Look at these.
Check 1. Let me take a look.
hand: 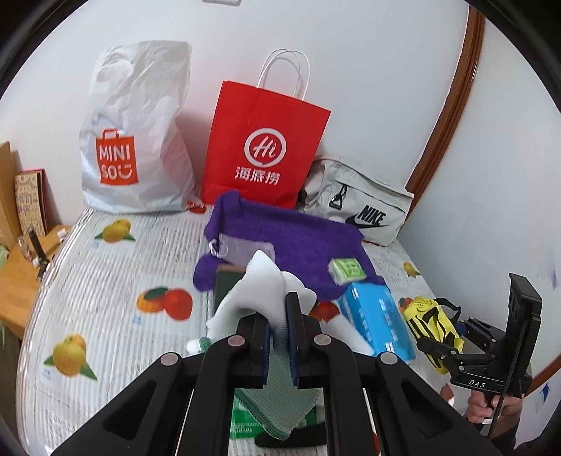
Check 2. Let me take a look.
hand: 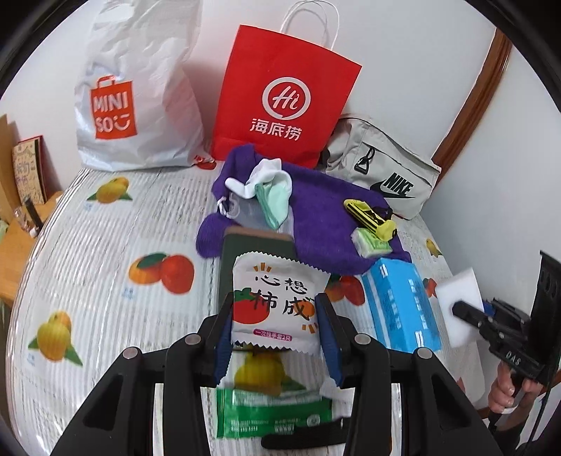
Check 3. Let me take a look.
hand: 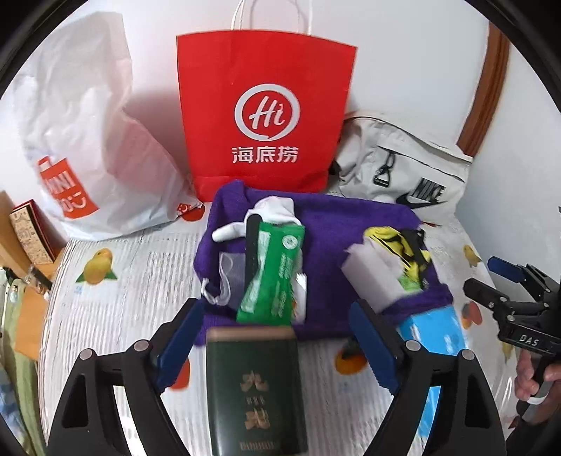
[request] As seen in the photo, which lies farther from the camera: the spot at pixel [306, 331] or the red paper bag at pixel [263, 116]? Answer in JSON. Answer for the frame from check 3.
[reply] {"estimate": "red paper bag at pixel [263, 116]"}
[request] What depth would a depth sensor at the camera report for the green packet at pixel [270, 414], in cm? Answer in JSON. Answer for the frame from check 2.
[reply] {"estimate_cm": 16.2}
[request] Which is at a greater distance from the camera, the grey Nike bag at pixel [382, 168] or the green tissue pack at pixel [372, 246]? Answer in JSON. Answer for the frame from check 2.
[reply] {"estimate": "grey Nike bag"}
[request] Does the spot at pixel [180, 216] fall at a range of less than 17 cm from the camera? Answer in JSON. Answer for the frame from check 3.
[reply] {"estimate": false}
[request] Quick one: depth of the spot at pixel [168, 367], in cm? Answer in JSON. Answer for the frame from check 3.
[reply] {"estimate_cm": 6.5}
